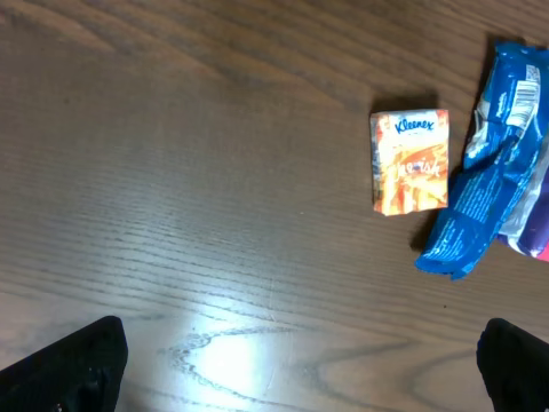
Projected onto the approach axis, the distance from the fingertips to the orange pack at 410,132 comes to 18.5 cm.
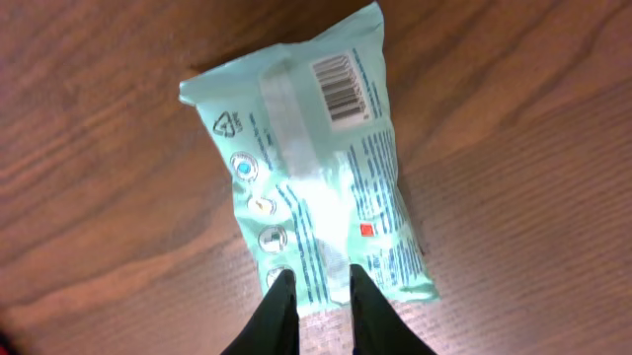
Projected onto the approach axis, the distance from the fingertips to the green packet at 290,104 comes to 4.7 cm.
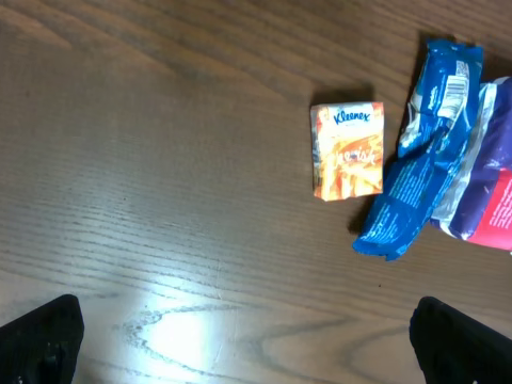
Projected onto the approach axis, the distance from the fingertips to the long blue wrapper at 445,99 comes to 20.3 cm.
